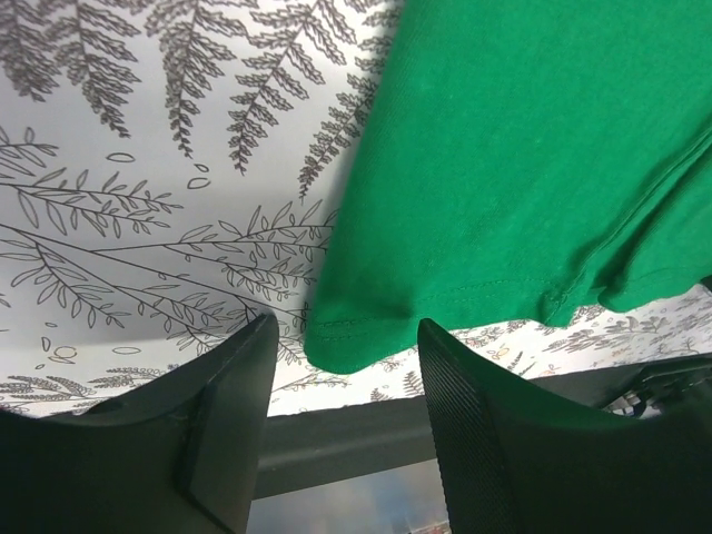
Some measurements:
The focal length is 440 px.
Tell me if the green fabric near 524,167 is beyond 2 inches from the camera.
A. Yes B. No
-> A. Yes
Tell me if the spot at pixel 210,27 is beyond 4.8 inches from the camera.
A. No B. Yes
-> A. No
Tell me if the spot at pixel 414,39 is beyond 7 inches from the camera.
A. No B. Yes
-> A. No
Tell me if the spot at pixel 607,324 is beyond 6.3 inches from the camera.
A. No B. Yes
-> B. Yes
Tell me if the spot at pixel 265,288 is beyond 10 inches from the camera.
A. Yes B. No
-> B. No
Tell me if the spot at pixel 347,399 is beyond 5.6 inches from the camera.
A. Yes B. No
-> A. Yes
